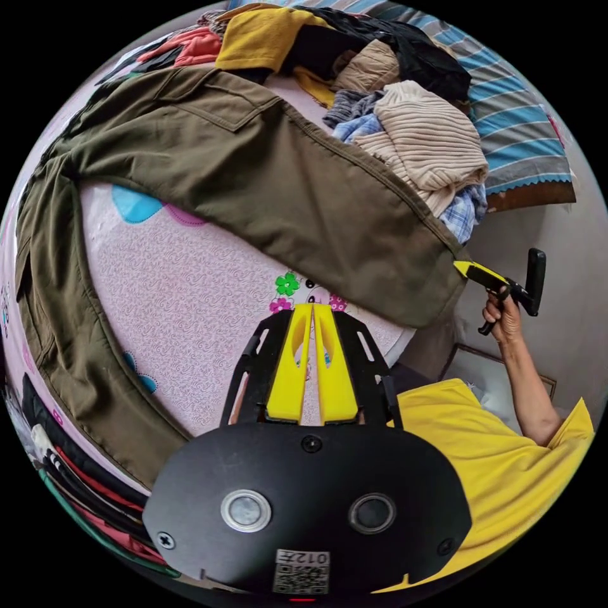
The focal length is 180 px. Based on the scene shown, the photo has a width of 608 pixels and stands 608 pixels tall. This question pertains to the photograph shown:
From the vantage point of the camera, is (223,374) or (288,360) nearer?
(288,360)

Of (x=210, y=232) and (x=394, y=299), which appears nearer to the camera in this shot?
(x=210, y=232)

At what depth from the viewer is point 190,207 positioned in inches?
6.74

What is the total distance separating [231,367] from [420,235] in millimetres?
368

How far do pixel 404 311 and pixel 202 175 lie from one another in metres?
0.375

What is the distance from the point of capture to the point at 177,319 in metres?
0.182

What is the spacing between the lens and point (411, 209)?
9.63 inches

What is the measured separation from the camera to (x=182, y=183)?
15.9 centimetres

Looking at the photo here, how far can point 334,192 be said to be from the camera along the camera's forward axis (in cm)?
22.2

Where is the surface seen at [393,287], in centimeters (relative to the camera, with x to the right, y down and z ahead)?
(14.3, -3.8, 27.3)

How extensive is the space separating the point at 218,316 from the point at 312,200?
19.7 centimetres

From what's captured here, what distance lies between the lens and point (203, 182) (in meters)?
0.168

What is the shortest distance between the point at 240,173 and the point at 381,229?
0.220 metres

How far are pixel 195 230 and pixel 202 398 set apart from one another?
0.713 ft

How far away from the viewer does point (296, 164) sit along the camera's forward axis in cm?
20.7

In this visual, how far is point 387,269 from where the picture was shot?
10.31 inches

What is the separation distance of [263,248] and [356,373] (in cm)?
19.3

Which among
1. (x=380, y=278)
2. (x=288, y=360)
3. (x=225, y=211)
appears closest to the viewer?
(x=288, y=360)

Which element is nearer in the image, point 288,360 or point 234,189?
point 288,360

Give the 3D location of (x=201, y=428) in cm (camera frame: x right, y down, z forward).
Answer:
(-15.6, 17.5, 20.0)

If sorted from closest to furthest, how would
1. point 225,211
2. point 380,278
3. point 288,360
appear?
point 288,360
point 225,211
point 380,278

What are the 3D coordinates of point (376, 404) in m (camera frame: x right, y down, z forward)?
(0.029, 0.039, 0.064)

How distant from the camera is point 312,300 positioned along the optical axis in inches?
10.01
